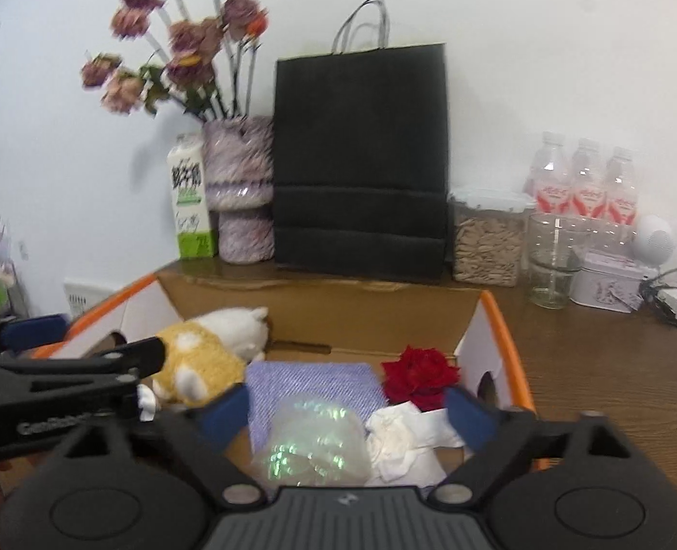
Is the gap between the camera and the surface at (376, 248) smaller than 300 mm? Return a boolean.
False

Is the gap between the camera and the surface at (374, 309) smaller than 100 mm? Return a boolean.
False

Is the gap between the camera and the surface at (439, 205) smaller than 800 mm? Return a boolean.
True

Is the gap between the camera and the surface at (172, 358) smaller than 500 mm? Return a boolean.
True

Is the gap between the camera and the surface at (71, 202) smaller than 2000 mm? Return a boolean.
True

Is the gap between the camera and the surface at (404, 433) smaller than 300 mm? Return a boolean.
True

